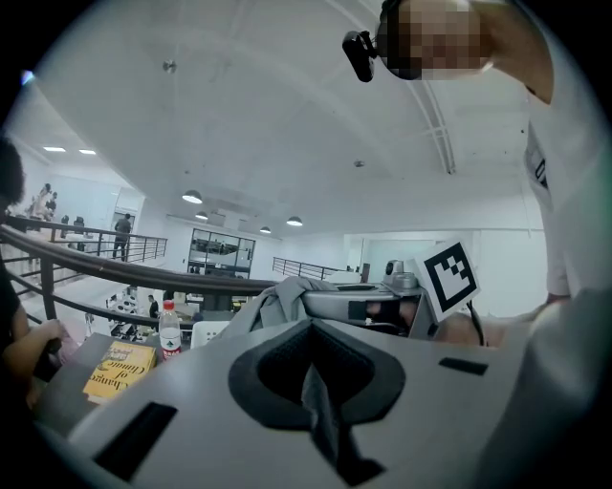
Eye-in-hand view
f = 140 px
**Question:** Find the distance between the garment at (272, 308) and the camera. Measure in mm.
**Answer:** 181 mm.

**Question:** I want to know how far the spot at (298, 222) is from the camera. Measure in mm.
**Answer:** 4286 mm.

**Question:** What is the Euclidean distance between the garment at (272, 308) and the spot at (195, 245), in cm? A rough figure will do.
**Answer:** 690 cm.

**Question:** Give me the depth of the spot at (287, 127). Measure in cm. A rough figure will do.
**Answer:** 217 cm.

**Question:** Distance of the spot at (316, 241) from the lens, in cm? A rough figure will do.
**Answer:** 542 cm.

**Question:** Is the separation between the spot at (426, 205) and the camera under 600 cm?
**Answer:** Yes.

